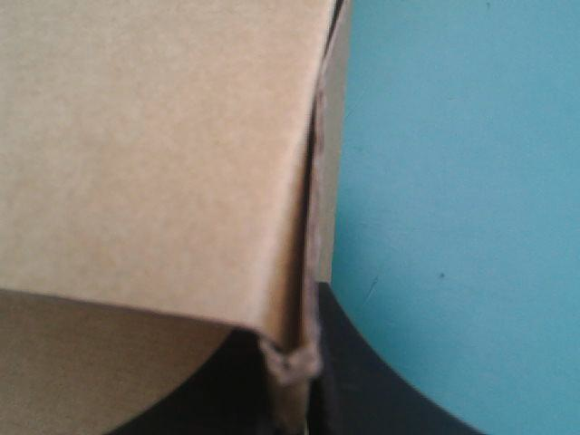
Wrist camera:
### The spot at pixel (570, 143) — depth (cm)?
25.6

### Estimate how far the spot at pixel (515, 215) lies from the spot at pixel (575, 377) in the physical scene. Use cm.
8.8

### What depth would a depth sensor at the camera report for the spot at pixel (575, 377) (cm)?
23.3

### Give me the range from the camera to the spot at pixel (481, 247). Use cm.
25.3

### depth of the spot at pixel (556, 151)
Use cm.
25.6

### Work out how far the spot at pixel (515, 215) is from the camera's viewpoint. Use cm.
25.3

